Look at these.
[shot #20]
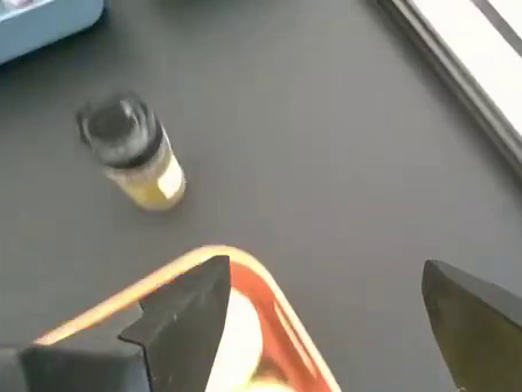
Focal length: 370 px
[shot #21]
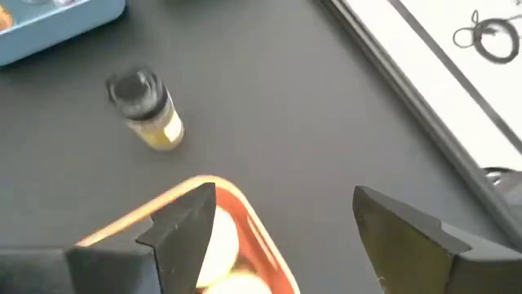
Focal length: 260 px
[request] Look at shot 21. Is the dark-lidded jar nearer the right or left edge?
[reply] Left.
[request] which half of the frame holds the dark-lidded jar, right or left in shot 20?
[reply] Left.
